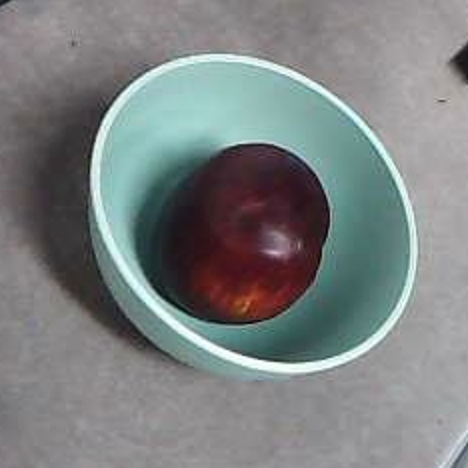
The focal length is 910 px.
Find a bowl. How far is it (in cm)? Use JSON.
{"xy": [197, 107], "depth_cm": 34.4}
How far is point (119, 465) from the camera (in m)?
0.313
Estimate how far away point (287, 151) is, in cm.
32.8
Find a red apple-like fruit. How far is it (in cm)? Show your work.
Location: (245, 223)
Opposite edges: (245, 145), (245, 323)
Size in the image = 323 - 145 = 178 px
Real size ≈ 6.3 cm
Distance = focal length · real size / size in the image = 910 · 6.3 / 178 = 32.2 cm
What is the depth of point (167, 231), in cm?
32.7
